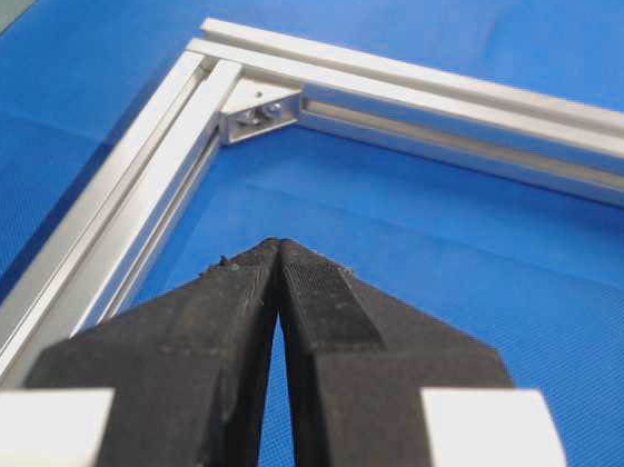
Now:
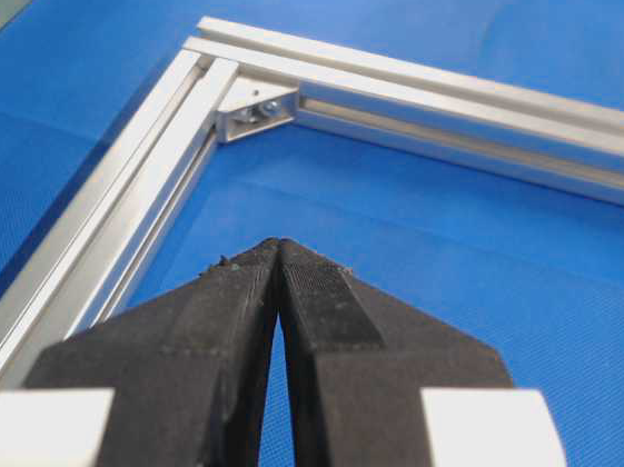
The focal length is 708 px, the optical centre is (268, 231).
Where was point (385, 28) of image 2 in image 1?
[386, 30]
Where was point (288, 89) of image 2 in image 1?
[291, 91]
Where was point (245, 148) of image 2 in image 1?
[248, 149]
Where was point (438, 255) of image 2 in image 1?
[439, 255]
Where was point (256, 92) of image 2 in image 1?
[259, 94]
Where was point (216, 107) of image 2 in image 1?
[219, 108]
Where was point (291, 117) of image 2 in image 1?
[295, 118]
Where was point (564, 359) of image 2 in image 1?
[564, 359]
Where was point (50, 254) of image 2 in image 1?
[55, 254]
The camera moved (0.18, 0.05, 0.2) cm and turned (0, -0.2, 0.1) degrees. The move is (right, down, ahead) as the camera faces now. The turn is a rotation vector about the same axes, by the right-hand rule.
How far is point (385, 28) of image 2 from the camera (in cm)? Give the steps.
Match in image 1: (386, 30)
Lens distortion: small
Without the rotation = (386, 30) rotated by (0, 0.2, -0.1) degrees = (388, 30)
Disparity in x = 388 - 385 = 3 px, too small to triangulate
Estimated depth: about 38.2 cm
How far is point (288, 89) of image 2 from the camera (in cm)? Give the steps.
Match in image 1: (291, 91)
Lens distortion: small
Without the rotation = (291, 91) rotated by (0, 0.2, -0.1) degrees = (293, 91)
Disparity in x = 293 - 288 = 5 px, too small to triangulate
Estimated depth: about 31.1 cm
